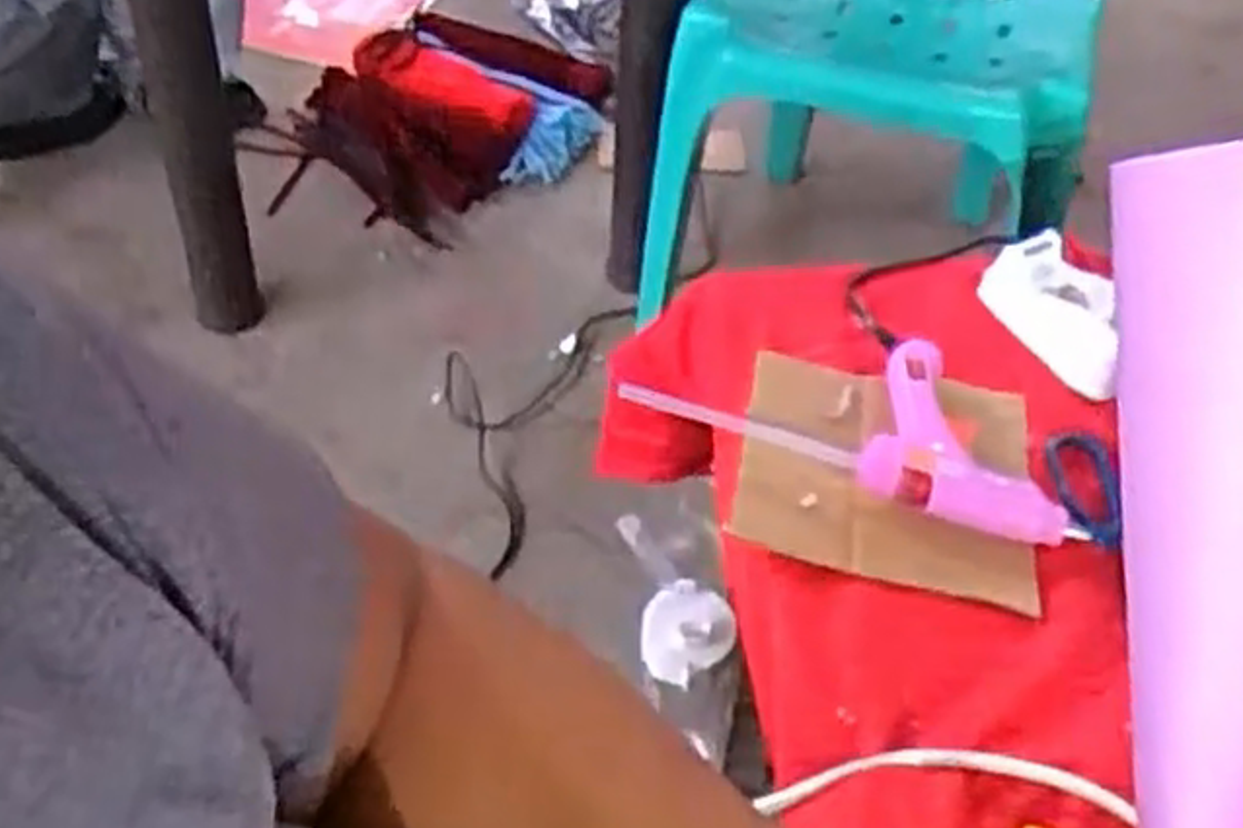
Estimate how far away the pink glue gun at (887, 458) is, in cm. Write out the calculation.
Edge pixels: (626, 384), (1054, 548)
True span ≈ 24.5 cm
Span in pixels = √((1054 - 626)² + (548 - 384)²) = 458 px
Focal length ≈ 1340 px
Distance = focal length · true span / span in pixels = 1340 · 24.5 / 458 = 71.7 cm
